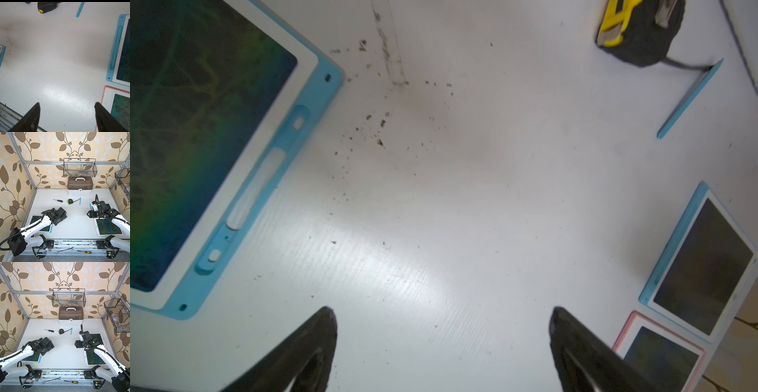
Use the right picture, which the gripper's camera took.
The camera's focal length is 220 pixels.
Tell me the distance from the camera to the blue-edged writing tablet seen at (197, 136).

Approximately 132mm.

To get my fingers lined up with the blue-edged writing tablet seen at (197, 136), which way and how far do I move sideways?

That's 148mm left.

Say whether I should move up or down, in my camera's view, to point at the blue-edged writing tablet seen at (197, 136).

Up from the camera's view.

